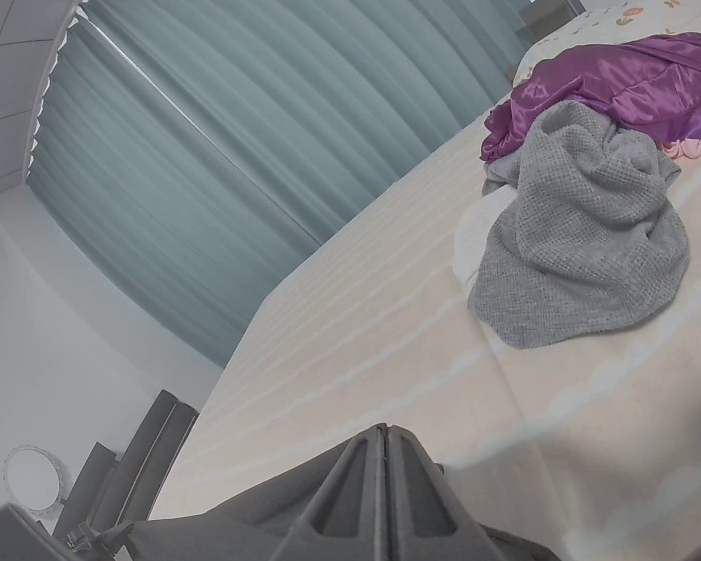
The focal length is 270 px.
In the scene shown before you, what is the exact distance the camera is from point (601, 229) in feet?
0.425

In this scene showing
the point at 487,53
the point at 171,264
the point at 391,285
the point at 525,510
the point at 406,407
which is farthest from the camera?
the point at 171,264

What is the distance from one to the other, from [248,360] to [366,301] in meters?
0.529

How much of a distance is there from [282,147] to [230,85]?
1.433 feet

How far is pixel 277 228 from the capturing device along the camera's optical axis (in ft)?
5.172

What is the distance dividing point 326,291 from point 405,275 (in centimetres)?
29.5

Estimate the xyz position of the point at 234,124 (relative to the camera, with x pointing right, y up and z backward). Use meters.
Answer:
(-0.623, 0.823, -1.277)

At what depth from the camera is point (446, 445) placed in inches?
6.57

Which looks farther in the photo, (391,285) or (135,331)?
(135,331)

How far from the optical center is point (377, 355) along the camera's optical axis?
1.023 feet

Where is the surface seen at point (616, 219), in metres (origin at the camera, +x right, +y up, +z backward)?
(0.164, 0.040, -0.119)

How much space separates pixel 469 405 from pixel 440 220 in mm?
344

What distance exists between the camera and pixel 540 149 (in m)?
0.145

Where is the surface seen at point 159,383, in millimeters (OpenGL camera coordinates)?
(-1654, -855, -1979)

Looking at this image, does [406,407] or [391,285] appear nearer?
[406,407]

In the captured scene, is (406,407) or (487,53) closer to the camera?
(406,407)

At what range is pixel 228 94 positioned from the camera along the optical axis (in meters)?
1.195

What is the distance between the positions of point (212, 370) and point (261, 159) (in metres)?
1.977

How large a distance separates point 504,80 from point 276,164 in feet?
4.060

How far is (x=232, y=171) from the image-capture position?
4.675 ft

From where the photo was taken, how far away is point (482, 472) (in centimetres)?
13.3

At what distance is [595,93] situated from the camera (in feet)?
0.471

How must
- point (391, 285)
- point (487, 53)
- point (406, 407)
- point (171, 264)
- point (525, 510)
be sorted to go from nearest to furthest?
point (525, 510), point (406, 407), point (391, 285), point (487, 53), point (171, 264)
